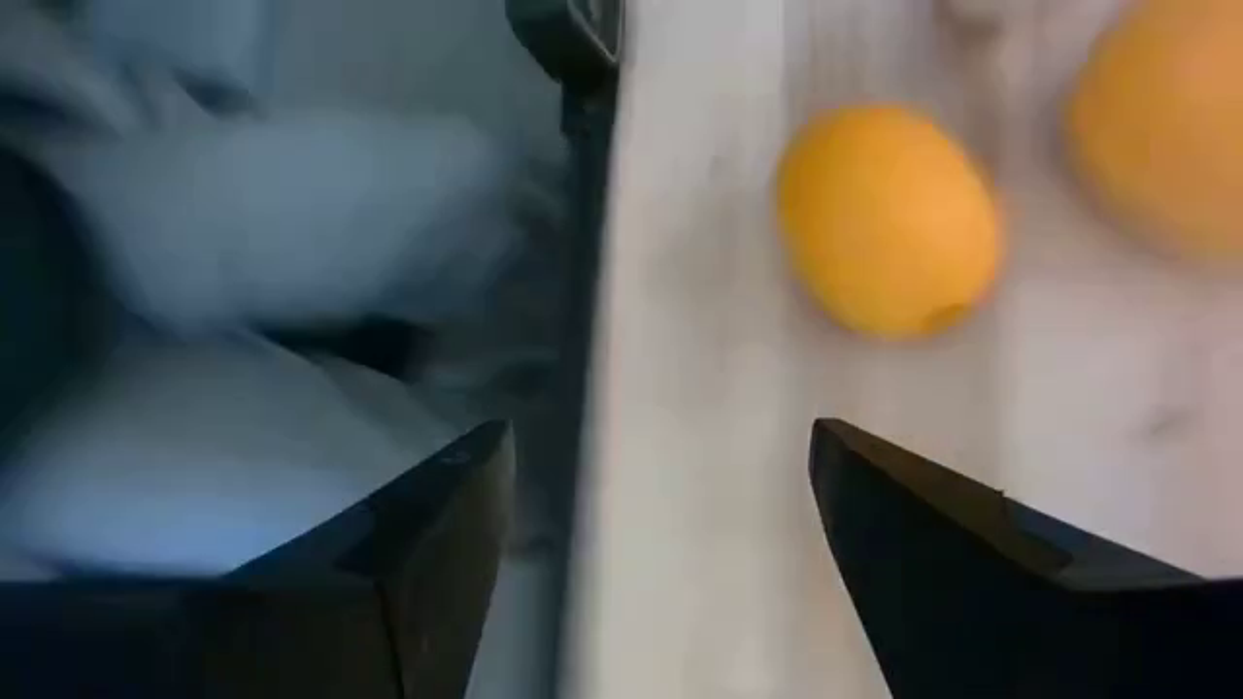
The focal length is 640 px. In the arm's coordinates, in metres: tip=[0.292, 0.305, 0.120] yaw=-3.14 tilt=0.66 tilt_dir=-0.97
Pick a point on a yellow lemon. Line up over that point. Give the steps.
Yellow lemon: at (890, 222)
Going straight down, the gripper lands at: (792, 456)
Error right in the picture ≈ 0.036 m
Error up in the picture ≈ 0.063 m
Picture right, in the arm's axes = (cos(yaw), sin(yaw)) = (cos(-3.14), sin(-3.14)) = (-1.000, -0.002)
Picture up, in the arm's axes = (-sin(yaw), cos(yaw)) = (0.002, -1.000)
Move = error right × picture right + error up × picture up = 0.036 × (-1.000, -0.002) + 0.063 × (0.002, -1.000) = (-0.036, -0.063) m
Target = tip + move = (0.292, 0.305) + (-0.036, -0.063) = (0.256, 0.242) m
Length of the move = √((-0.036)² + (-0.063)²) = 0.073 m
Already lined up (within 0.02 m)? 0.073 ≥ 0.02, so no
